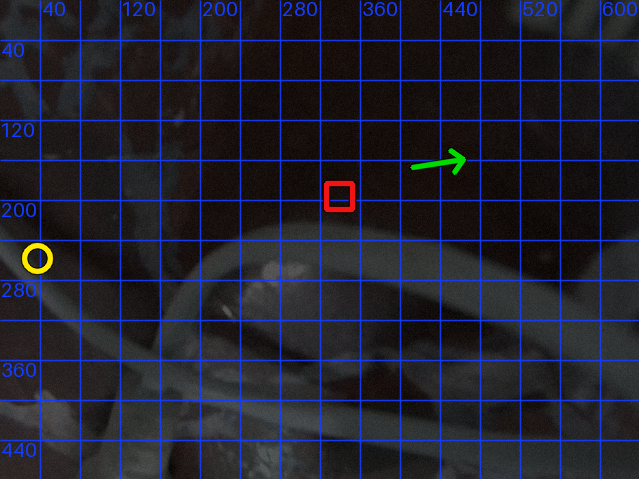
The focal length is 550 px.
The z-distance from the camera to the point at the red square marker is 7.6 cm.
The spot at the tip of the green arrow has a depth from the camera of 7.2 cm.
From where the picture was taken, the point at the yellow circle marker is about 8.7 cm away.
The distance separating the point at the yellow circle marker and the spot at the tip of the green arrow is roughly 6.8 cm.
